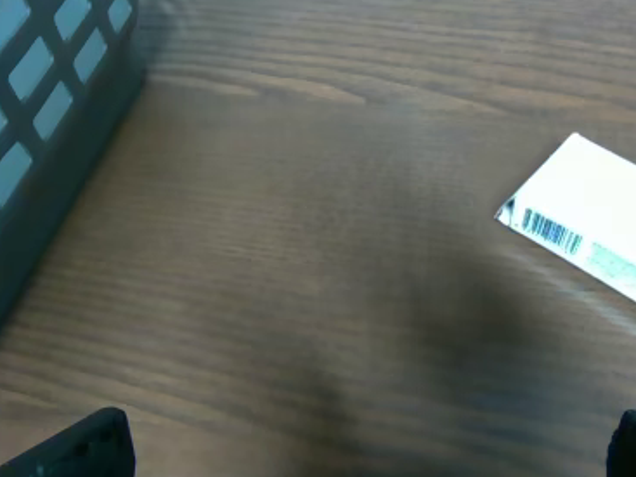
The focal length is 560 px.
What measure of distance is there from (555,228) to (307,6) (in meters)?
0.213

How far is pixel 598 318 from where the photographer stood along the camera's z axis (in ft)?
0.714

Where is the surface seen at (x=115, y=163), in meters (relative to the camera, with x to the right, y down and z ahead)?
(-0.101, -0.037, 0.292)

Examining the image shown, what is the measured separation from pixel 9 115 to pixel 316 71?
0.155 metres

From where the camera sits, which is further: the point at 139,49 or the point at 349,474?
the point at 139,49

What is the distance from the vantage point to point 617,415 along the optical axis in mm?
197

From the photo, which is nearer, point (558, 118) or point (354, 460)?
point (354, 460)

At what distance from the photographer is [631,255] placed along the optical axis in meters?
0.206

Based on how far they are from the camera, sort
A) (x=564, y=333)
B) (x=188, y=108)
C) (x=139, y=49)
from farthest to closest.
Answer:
(x=139, y=49) → (x=188, y=108) → (x=564, y=333)

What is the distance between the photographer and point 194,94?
1.030 ft

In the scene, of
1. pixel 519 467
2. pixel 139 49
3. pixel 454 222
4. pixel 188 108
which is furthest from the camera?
pixel 139 49

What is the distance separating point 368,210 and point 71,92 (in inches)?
5.48

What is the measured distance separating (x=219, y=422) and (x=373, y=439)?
5.8 cm

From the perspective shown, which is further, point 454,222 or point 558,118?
point 558,118

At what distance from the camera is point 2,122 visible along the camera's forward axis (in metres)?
0.217

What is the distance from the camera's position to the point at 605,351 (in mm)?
210

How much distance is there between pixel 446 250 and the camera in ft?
0.796

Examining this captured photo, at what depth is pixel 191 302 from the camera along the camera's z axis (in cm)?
24.3

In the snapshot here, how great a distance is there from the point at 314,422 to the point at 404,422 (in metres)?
0.033

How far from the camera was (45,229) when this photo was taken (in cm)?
26.0

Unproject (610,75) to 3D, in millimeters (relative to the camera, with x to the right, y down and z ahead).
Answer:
(158, -88, 290)

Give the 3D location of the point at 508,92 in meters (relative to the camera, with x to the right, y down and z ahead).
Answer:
(0.101, -0.077, 0.290)

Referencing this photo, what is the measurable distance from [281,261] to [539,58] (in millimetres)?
184
